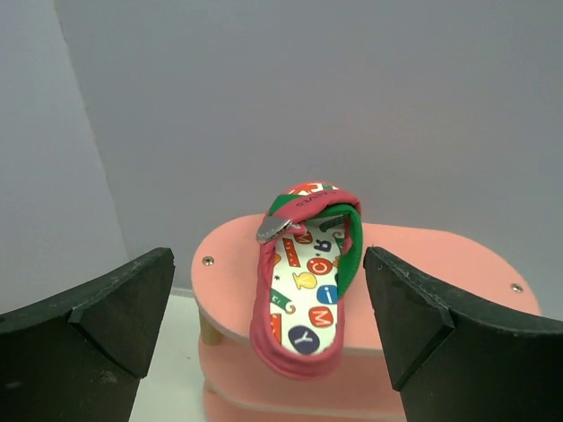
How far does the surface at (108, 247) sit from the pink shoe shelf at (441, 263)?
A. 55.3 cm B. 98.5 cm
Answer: A
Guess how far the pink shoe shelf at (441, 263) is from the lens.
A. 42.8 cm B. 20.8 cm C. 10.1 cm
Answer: A
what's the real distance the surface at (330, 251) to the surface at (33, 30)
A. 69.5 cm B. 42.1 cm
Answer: B
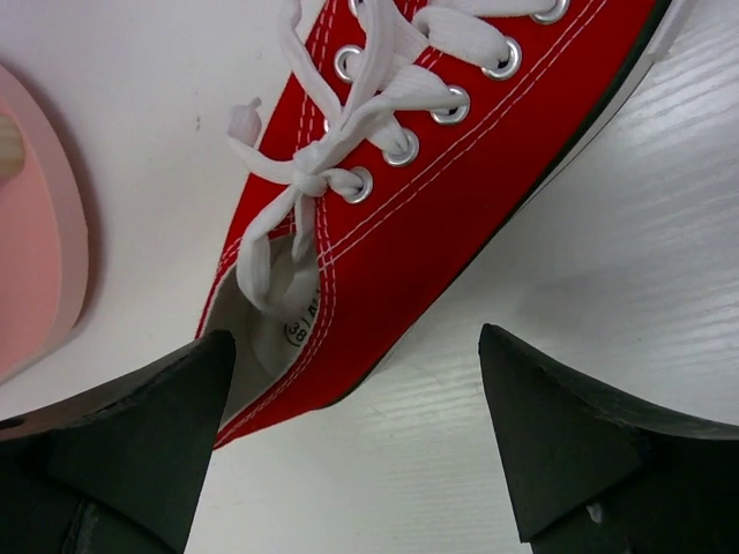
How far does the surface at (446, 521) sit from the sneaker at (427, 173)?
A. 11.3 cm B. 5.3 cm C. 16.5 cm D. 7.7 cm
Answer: C
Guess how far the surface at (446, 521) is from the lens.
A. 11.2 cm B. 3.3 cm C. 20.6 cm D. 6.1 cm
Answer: C
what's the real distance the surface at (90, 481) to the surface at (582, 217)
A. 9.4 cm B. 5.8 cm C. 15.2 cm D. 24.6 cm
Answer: C
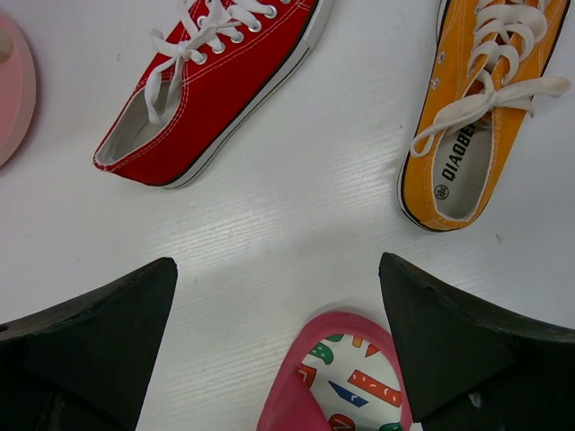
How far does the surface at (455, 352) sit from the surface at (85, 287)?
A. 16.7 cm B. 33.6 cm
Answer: B
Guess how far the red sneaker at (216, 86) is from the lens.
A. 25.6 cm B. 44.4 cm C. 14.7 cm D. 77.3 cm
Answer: A
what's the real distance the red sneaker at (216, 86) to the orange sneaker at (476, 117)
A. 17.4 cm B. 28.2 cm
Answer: A
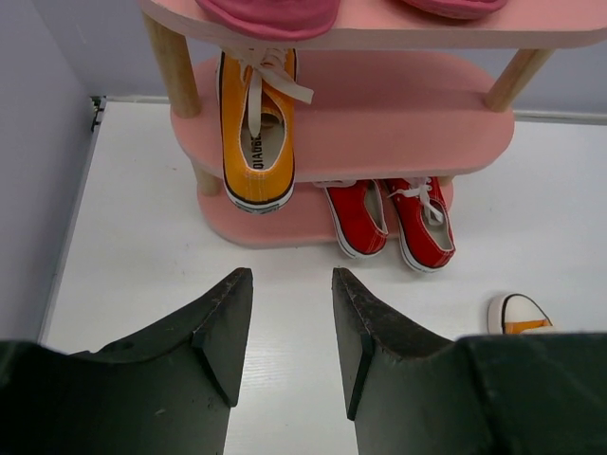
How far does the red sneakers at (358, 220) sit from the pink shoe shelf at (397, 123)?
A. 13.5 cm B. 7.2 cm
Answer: A
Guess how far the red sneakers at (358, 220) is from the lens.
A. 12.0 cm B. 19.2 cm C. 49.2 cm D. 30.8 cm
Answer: C
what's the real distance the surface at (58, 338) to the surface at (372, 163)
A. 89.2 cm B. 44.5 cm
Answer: B
